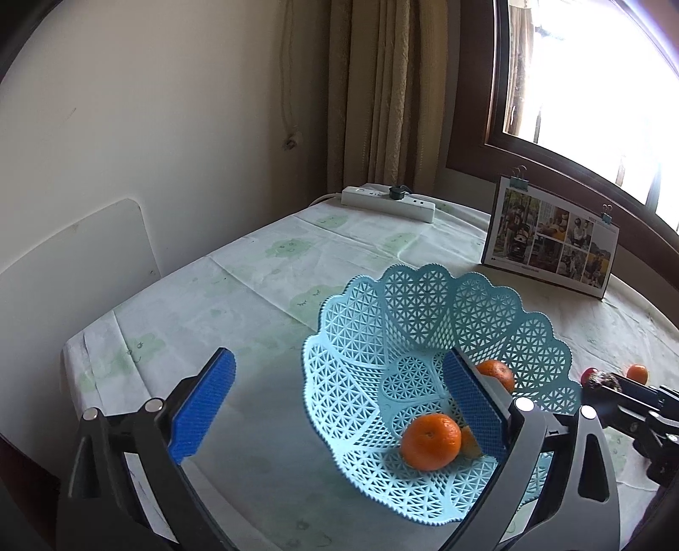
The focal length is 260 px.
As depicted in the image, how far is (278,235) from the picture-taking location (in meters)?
0.391

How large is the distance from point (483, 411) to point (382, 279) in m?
0.162

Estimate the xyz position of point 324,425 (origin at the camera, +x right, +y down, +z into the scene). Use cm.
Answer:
(-0.7, 7.9, 12.4)

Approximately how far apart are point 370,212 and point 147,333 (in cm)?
41.2

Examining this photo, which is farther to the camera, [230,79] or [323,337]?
[230,79]

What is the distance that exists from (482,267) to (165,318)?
16.72 inches

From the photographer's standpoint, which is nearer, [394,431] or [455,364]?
[455,364]

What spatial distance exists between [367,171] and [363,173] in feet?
0.042

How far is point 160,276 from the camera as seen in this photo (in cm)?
53.4

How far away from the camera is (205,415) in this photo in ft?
0.253

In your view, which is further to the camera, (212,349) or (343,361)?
(212,349)

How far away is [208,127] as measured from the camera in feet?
1.617

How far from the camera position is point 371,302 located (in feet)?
0.720

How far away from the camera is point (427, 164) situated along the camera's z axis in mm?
714

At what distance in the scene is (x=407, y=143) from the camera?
0.692 m

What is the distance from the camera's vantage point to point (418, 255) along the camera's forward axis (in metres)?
0.362

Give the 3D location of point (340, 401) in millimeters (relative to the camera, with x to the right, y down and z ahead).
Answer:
(2, 81, 158)
